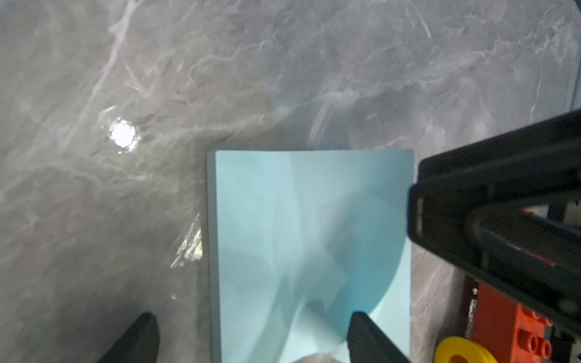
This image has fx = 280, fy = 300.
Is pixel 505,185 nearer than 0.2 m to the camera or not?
yep
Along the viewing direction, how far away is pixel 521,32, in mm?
248 mm
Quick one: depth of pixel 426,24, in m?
0.183 m
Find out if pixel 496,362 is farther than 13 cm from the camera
yep
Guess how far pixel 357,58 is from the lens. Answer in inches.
6.0 in
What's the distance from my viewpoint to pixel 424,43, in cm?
18.2 cm
